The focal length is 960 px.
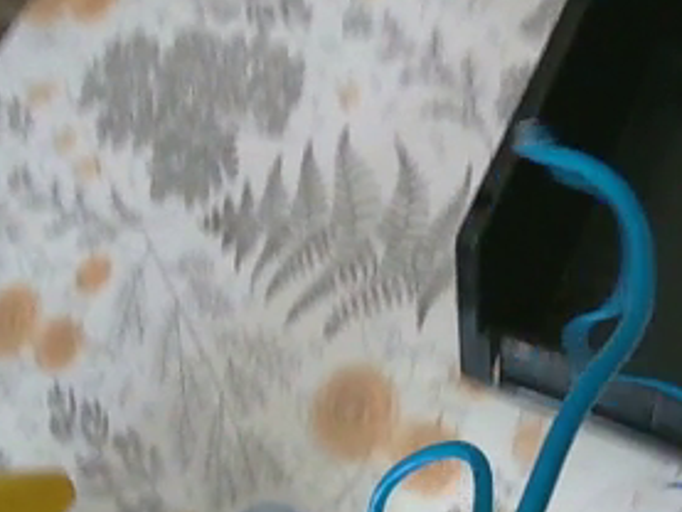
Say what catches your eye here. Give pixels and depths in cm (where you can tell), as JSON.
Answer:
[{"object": "blue cable", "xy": [579, 331]}, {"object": "black bin", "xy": [505, 259], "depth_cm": 34.5}]

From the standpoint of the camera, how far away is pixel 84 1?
0.606 metres

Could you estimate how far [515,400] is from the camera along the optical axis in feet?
1.257

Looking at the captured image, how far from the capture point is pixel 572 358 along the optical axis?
0.332 meters

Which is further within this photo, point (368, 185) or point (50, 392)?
point (50, 392)

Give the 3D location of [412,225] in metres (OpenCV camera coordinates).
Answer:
(0.033, -0.014, 0.436)

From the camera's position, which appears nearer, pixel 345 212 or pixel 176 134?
pixel 345 212

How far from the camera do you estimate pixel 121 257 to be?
512 millimetres

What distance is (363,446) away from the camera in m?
0.408

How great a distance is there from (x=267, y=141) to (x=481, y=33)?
4.79 inches

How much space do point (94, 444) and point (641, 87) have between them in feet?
0.989

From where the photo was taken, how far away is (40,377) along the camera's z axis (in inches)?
19.97

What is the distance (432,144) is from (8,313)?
24.8cm

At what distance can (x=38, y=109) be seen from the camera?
1.928 ft

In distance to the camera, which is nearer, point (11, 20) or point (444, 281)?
point (444, 281)

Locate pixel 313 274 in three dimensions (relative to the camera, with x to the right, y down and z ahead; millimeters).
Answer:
(-11, 8, 452)

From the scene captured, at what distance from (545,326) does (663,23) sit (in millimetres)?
135

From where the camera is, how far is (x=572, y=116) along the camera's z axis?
35.5 centimetres
